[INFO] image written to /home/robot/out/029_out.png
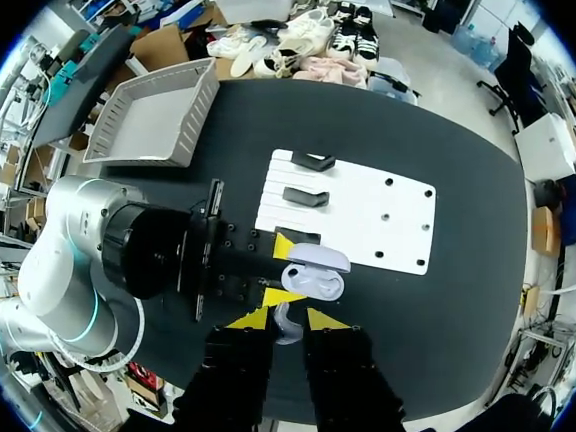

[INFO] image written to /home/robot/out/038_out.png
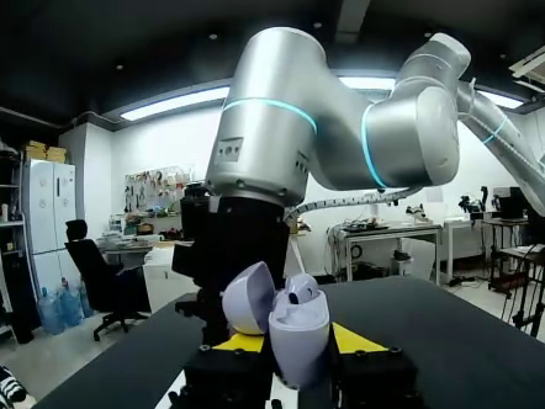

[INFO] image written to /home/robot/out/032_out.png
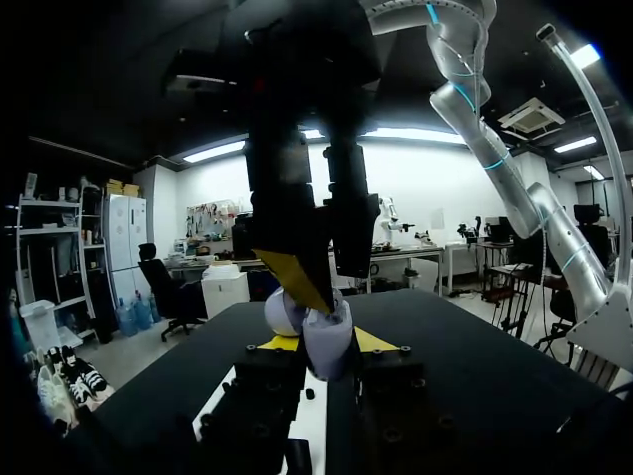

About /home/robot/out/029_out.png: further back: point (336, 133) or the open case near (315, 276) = point (336, 133)
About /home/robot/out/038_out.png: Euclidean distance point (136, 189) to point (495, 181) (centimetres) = 525.6
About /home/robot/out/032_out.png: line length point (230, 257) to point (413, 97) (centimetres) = 380.0
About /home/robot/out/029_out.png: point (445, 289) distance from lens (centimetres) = 29.1
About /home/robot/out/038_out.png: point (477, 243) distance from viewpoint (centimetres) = 281.2
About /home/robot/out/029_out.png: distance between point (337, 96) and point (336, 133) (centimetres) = 9.4
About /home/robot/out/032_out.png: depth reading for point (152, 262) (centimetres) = 154.9
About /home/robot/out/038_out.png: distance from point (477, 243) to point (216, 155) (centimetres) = 394.5
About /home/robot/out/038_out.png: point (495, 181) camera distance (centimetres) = 278.5
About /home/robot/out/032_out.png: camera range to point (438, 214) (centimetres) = 255.2
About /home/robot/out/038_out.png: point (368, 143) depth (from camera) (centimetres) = 22.6
